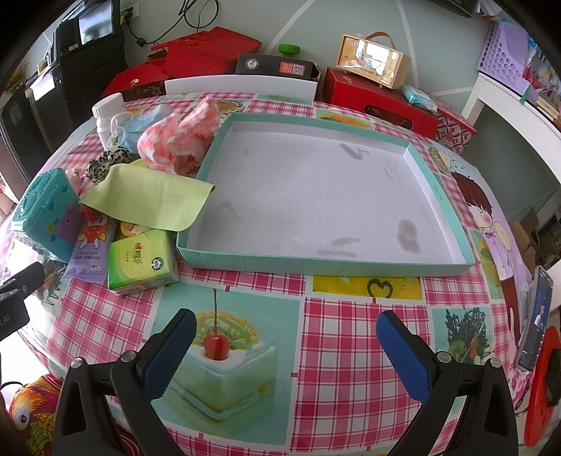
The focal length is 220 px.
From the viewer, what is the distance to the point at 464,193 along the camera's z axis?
0.291 meters

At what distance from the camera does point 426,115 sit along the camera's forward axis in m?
0.426

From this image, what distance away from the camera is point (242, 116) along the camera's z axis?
0.268 metres

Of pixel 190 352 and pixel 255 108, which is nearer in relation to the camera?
pixel 190 352

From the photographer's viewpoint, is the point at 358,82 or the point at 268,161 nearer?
the point at 268,161

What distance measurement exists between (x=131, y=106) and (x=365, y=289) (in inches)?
24.57

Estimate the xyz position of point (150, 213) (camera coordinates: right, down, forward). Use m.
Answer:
(-0.123, -0.031, 0.169)

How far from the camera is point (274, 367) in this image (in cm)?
13.5

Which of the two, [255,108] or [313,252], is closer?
[313,252]

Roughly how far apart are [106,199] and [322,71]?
0.774 m

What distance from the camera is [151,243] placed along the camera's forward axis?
154 mm

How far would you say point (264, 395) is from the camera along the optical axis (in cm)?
12.3

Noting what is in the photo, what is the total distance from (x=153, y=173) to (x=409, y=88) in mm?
708

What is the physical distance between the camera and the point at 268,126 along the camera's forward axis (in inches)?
11.10

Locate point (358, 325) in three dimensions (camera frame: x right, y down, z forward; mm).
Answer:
(60, 63, 158)

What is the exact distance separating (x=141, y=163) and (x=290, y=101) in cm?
31.7

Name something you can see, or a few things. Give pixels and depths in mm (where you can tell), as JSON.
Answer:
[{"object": "phone", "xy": [536, 316]}, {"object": "white pill bottle", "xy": [105, 116]}, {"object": "white board", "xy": [242, 86], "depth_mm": 408}, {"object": "green tissue pack", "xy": [140, 260], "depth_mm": 146}, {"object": "blue face mask", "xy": [135, 130], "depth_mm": 205}, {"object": "pink-white knit cloth", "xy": [179, 140], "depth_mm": 179}]

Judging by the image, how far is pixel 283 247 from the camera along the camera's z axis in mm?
188
